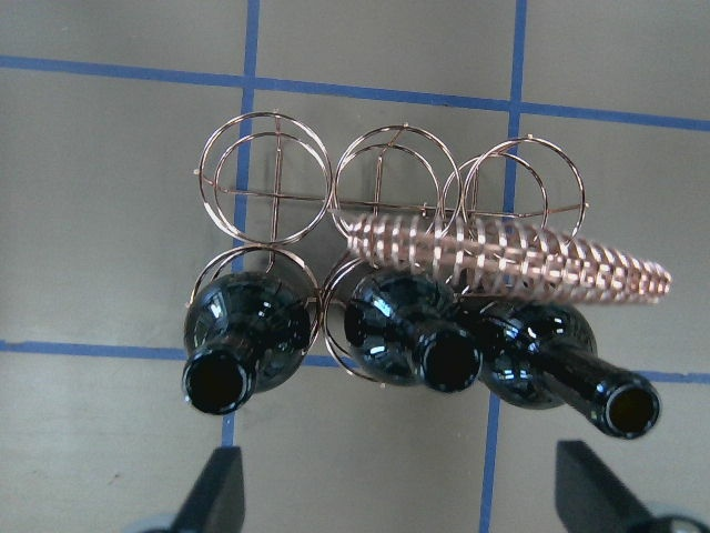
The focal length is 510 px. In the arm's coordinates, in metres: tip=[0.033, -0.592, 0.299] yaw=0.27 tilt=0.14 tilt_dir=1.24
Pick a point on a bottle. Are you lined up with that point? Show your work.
Bottle: at (235, 305)
Going straight down, the gripper lands at: (360, 371)
Error right in the picture ≈ -0.067 m
Error up in the picture ≈ 0.041 m
Picture right, in the arm's axes = (cos(yaw), sin(yaw)) = (cos(0.27), sin(0.27)) = (0.964, 0.267)
Picture up, in the arm's axes = (-sin(yaw), cos(yaw)) = (-0.267, 0.964)
Move = error right * picture right + error up * picture up = -0.067 * (0.964, 0.267) + 0.041 * (-0.267, 0.964) = (-0.076, 0.022) m
Goal = tip + move = (0.033, -0.592) + (-0.076, 0.022) = (-0.043, -0.570) m
Length of the move = sqrt((-0.076)^2 + 0.022^2) = 0.079 m
Lined up (within 0.02 m)? 0.079 >= 0.02, so no
